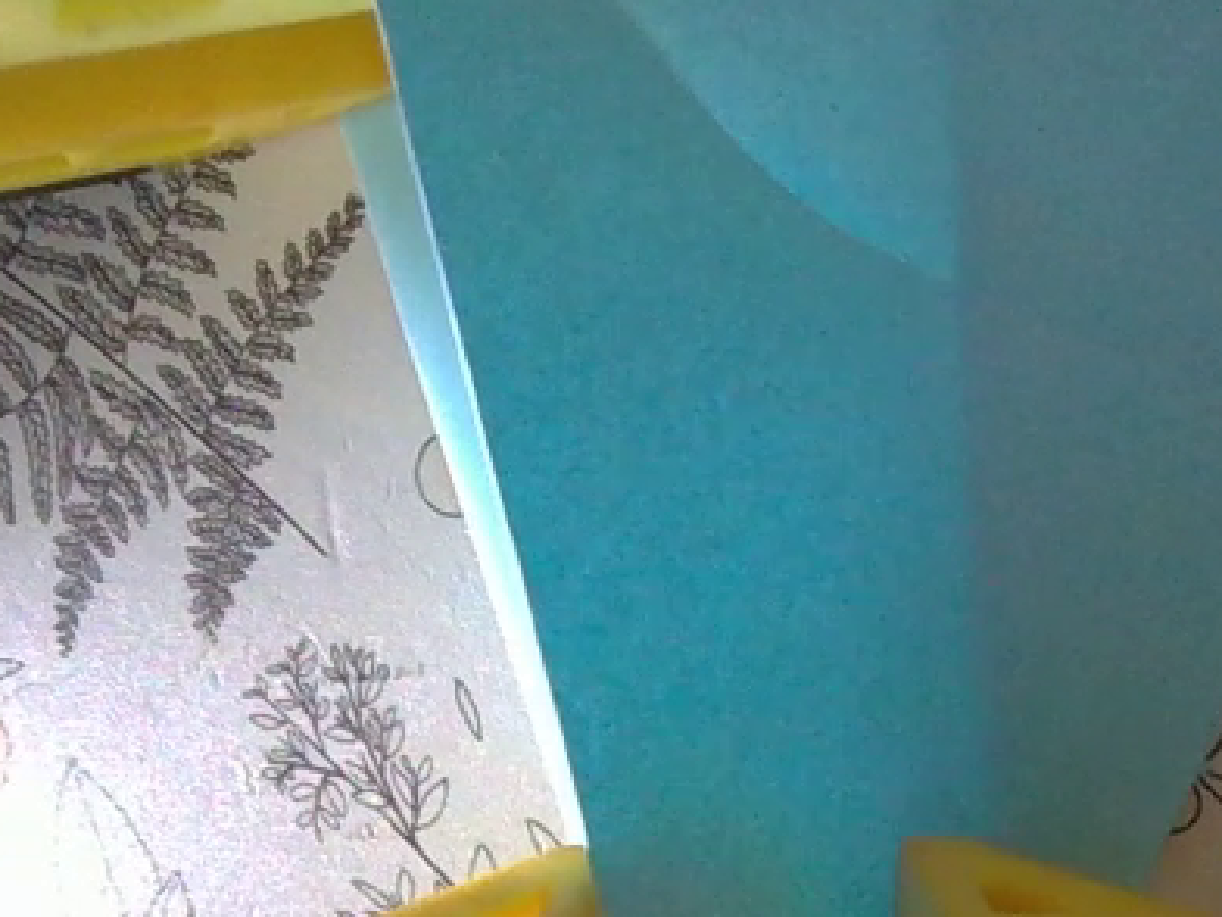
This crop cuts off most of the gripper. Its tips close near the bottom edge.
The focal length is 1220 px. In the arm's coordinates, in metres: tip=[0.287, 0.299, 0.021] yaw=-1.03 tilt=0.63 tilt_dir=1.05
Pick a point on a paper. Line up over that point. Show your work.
Paper: pixel (927, 157)
Going straight down, the gripper lands at: (766, 897)
Error right in the image ≈ 0.015 m
Error up in the image ≈ 0.056 m
Image right, in the arm's axes = (cos(yaw), sin(yaw)) = (cos(-1.03), sin(-1.03)) = (0.515, -0.857)
Image up, in the arm's axes = (-sin(yaw), cos(yaw)) = (0.857, 0.515)
Move = error right × image right + error up × image up = 0.015 × (0.515, -0.857) + 0.056 × (0.857, 0.515) = (0.056, 0.016) m
Goal = tip + move = (0.287, 0.299) + (0.056, 0.016) = (0.343, 0.315) m
Length of the move = √(0.056² + 0.016²) = 0.058 m
Lined up before moving (within 0.02 m)? 0.058 ≥ 0.02, so no
